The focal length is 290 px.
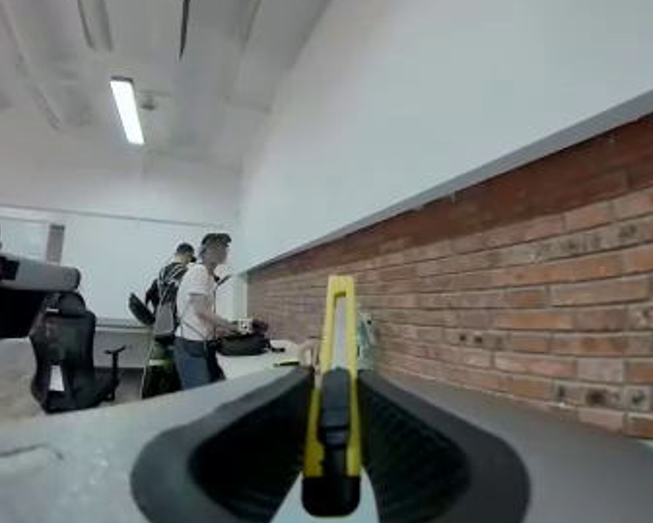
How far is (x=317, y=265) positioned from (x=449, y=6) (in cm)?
147.7

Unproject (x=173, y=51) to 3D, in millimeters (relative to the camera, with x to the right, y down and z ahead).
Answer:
(-1031, -1370, 1546)

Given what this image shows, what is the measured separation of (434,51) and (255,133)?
2.823m

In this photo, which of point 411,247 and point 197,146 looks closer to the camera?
point 411,247

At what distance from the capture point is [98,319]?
2.992 metres

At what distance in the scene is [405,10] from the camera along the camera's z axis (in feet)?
2.798

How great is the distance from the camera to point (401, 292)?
43.40 inches

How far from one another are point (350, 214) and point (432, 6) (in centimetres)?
83.3

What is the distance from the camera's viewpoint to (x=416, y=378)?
1.001 metres

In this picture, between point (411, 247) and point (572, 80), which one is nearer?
point (572, 80)

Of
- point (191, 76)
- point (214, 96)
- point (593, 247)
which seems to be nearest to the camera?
point (593, 247)

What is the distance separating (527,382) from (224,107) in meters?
3.293

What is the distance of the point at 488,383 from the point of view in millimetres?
734

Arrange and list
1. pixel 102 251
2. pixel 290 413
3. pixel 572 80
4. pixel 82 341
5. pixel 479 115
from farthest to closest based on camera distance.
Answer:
pixel 102 251, pixel 82 341, pixel 479 115, pixel 572 80, pixel 290 413

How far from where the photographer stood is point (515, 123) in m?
0.537

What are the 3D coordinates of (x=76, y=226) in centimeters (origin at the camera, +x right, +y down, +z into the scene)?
(-311.7, -36.9, 303.2)

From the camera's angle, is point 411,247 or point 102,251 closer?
point 411,247

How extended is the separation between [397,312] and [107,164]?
4.058m

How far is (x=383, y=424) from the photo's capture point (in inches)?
3.55

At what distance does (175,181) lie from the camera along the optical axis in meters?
3.593

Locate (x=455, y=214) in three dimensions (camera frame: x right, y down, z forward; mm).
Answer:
(407, -143, 870)

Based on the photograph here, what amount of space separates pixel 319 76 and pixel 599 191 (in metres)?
1.608

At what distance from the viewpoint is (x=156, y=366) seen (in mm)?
1628
